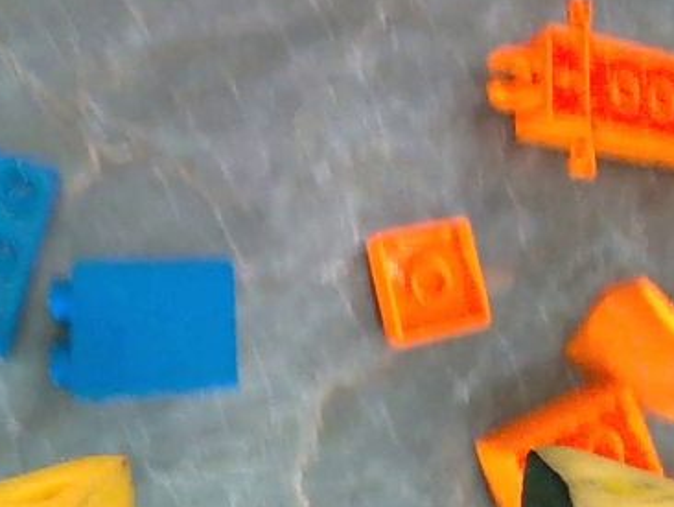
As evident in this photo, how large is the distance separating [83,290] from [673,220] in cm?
21.3

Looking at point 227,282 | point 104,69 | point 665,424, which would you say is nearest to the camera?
point 227,282

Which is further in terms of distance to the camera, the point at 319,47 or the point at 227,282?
the point at 319,47

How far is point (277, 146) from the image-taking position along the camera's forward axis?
0.221 metres

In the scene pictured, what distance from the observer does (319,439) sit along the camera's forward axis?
213mm

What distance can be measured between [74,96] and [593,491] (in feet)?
0.570

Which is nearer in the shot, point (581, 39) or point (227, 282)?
point (227, 282)

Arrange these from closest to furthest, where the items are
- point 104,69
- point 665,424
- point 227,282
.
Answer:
point 227,282 → point 104,69 → point 665,424

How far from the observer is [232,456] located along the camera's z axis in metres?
0.204

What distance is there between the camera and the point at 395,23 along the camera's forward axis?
242 mm

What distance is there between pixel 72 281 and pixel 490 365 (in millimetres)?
134

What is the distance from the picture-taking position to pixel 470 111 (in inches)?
9.73

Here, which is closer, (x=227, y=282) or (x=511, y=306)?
(x=227, y=282)

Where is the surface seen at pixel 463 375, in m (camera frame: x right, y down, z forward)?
(0.040, 0.038, 0.232)

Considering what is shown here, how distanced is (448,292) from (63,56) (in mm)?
132

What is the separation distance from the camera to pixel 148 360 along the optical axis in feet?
0.553

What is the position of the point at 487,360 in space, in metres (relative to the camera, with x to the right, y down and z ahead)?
(0.048, 0.034, 0.236)

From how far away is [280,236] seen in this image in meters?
0.217

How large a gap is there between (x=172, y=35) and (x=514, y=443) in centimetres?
15.7

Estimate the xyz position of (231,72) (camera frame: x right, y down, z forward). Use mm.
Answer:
(-32, -55, 219)

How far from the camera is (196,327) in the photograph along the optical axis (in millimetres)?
174

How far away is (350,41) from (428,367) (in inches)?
4.24

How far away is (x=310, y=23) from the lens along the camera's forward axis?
0.231 meters
